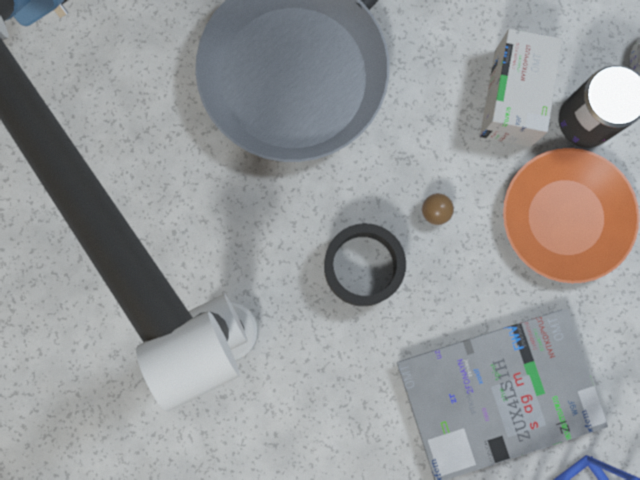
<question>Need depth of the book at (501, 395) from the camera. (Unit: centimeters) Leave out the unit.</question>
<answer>97.6</answer>
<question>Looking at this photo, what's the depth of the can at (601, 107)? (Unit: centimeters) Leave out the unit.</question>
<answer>92.8</answer>
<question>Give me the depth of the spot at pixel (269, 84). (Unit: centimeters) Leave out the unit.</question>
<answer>103.8</answer>
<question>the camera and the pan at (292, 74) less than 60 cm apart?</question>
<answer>No</answer>
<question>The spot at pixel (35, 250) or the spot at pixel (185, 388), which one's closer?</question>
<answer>spot at pixel (185, 388)</answer>
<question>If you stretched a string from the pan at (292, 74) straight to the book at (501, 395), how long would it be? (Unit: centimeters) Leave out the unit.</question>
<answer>47.8</answer>
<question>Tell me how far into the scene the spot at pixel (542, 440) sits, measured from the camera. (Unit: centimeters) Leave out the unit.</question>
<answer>97.0</answer>
